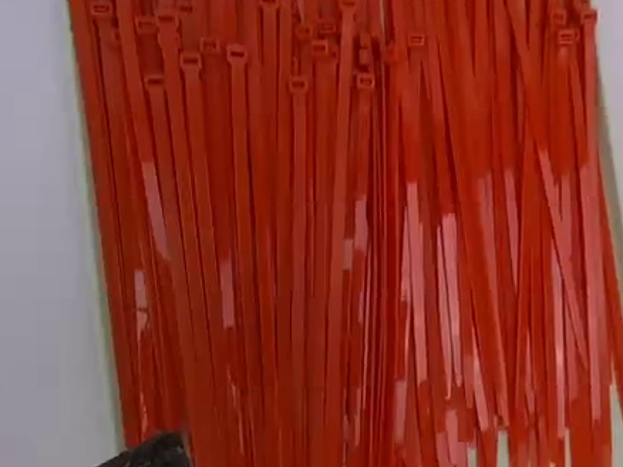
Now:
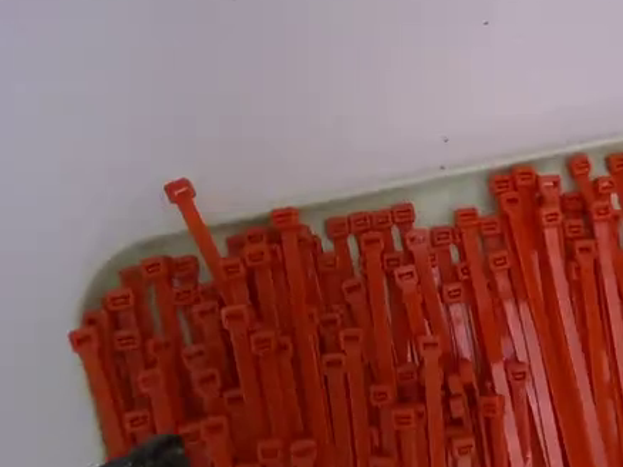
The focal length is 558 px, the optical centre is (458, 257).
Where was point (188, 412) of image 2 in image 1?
[144, 7]
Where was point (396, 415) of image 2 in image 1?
[314, 45]
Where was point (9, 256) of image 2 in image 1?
out of view
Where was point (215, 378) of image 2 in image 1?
out of view
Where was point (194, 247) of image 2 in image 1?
out of view
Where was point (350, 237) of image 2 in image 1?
out of view
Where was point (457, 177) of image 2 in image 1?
out of view
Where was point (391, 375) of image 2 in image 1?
[315, 20]
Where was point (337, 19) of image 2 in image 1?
out of view
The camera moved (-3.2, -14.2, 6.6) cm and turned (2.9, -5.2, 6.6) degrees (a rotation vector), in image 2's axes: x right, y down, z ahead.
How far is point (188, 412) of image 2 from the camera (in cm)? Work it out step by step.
Match in image 1: (144, 7)
Lens distortion: small
With the camera's turn undone = (144, 7) rotated by (-2.9, 5.2, -6.6) degrees = (190, 83)
Parallax in y = 83 - 412 = -329 px
Pixels from centre = 83 - 257 = -174 px
Depth = (focal length * move down - pixels from centre * move ahead) / parallax = (558 * (-14.2) - (-174) * 6.6) / (-329) = (-7923.6 - (-1148.4)) / (-329) = -6775.2 / (-329) = 20.6 cm
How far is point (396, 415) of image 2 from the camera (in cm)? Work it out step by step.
Match in image 1: (314, 45)
Lens distortion: small
With the camera's turn undone = (314, 45) rotated by (-2.9, 5.2, -6.6) degrees = (348, 95)
Parallax in y = 95 - 415 = -320 px
Pixels from centre = 95 - 257 = -162 px
Depth = (focal length * move down - pixels from centre * move ahead) / parallax = (558 * (-14.2) - (-162) * 6.6) / (-320) = (-7923.6 - (-1069.2)) / (-320) = -6854.4 / (-320) = 21.4 cm
